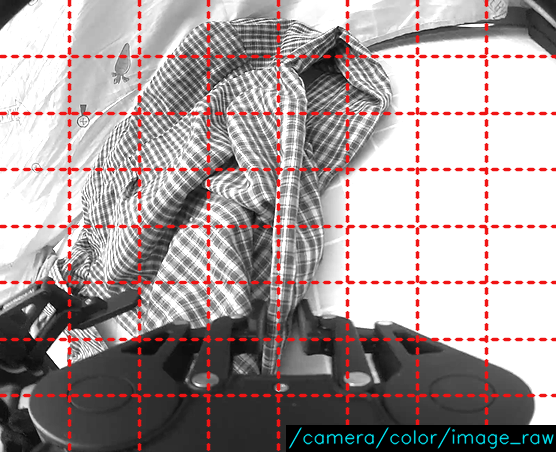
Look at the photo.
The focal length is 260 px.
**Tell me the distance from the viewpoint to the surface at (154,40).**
24.5 centimeters

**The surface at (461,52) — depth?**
20.4 centimeters

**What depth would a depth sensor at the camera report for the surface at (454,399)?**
4.1 centimeters

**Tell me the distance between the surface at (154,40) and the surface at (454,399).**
43.1 centimeters

